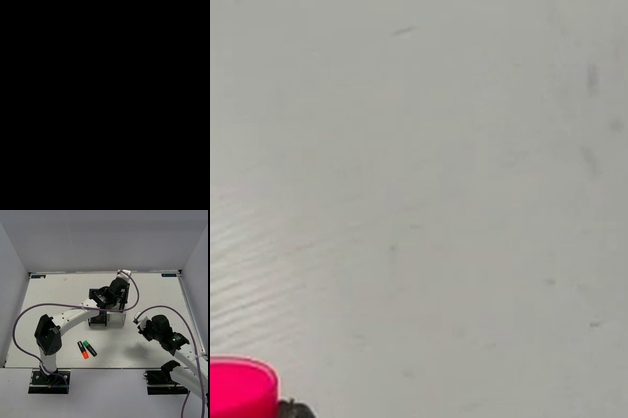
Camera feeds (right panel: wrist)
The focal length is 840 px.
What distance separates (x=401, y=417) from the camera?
0.368m

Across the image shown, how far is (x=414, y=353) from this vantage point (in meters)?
0.379

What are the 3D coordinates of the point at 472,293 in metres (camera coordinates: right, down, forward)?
(0.024, 0.040, 0.396)

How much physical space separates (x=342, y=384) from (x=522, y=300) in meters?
0.096

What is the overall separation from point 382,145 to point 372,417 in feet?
0.418

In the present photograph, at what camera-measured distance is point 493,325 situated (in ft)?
1.296

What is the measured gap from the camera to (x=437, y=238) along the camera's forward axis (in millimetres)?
399

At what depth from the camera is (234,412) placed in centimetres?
13.0

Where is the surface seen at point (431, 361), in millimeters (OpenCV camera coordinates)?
(6, 69, 380)

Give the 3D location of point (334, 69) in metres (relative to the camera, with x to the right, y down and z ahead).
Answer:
(-0.041, -0.066, 0.409)

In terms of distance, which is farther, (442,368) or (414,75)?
(414,75)

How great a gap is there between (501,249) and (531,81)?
0.088 metres

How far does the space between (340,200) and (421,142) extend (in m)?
0.050

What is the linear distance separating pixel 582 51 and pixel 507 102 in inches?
1.99

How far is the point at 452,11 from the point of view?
43.9cm

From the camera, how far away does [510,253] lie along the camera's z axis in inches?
16.10

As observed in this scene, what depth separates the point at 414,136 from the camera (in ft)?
1.350

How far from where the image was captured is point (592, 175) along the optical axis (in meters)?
0.435

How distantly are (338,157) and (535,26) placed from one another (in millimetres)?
126
